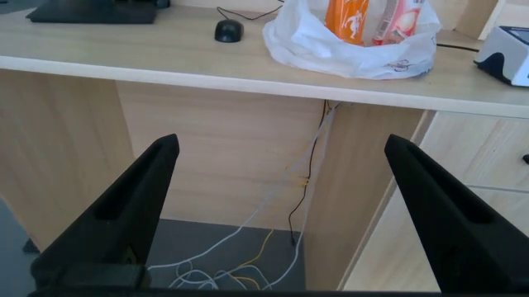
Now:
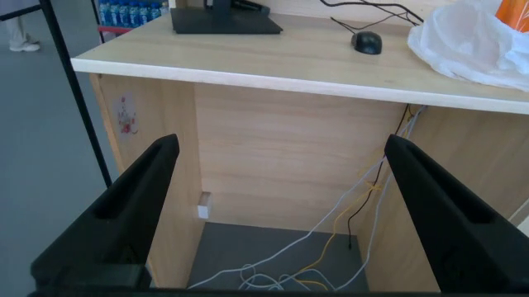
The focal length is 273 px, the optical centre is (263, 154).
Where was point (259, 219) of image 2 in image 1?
[203, 214]
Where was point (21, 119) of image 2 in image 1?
out of view
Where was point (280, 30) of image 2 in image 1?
[152, 19]
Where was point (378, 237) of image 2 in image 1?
[311, 233]
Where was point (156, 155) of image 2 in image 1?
on the gripper
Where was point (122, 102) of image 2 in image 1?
out of view
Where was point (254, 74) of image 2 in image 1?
[57, 59]
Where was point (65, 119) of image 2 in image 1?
hidden
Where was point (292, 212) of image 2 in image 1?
[233, 208]
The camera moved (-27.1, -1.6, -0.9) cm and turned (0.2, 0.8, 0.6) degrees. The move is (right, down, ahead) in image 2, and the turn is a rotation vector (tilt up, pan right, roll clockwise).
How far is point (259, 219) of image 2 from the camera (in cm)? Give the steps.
In image 1: (203, 214)
Lens distortion: small
With the camera's turn undone = (203, 214) rotated by (-0.2, -0.8, -0.6) degrees = (200, 216)
Shift in x = 200 - 259 = -59 px
Pixels from centre = 200 - 263 = -63 px
Depth = (focal length * move right - pixels from centre * move ahead) / shift = (273 * (-27.1) - (-63) * (-0.9)) / (-59) = (-7398.3 - 56.7) / (-59) = -7455 / (-59) = 126.4 cm
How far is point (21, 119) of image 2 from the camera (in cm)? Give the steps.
In image 1: out of view, so can't triangulate
Depth by eye: about 178.3 cm
